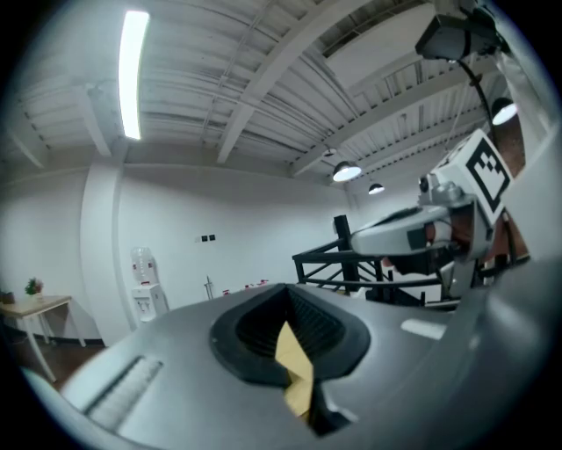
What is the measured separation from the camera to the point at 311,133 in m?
2.095

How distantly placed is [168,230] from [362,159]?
480.2 cm

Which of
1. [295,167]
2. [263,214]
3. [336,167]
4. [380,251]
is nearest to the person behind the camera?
[380,251]

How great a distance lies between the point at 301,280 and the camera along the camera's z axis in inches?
42.93

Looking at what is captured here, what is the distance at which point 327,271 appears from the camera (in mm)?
3011

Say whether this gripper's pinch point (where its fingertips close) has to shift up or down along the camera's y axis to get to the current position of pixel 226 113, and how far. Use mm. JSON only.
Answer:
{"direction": "up", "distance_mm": 1514}

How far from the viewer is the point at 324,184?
4060mm

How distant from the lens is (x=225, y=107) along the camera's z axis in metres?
1.297

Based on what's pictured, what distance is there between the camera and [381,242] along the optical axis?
96 millimetres

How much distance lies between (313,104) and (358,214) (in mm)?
4968

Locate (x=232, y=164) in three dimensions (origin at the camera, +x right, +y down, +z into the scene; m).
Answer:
(-0.875, -1.038, 2.176)

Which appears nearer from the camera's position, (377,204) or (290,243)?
(290,243)

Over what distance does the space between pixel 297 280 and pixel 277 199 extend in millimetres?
1749

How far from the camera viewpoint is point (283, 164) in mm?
3011

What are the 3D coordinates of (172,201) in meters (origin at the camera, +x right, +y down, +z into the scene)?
(-1.535, -0.295, 1.547)

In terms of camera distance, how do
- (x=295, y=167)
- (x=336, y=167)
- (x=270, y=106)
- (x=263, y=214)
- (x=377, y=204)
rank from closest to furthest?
(x=270, y=106), (x=336, y=167), (x=263, y=214), (x=295, y=167), (x=377, y=204)

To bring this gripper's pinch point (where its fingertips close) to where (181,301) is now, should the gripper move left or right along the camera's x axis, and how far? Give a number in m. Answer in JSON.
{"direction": "left", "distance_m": 1.343}

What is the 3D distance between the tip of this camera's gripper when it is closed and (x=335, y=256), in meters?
0.891

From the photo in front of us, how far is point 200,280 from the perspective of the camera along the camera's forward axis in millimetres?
1596

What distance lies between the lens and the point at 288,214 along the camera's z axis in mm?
2851

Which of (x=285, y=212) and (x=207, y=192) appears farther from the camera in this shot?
(x=285, y=212)

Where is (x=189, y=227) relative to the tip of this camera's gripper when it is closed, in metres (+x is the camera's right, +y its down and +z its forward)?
(-1.310, 0.013, 1.541)

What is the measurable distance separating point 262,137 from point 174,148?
146.4cm

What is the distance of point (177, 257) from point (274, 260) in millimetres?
1575

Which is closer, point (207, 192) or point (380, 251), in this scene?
point (380, 251)

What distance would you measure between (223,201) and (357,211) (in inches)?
211.96

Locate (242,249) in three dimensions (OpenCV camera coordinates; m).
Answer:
(-0.624, 0.435, 2.082)
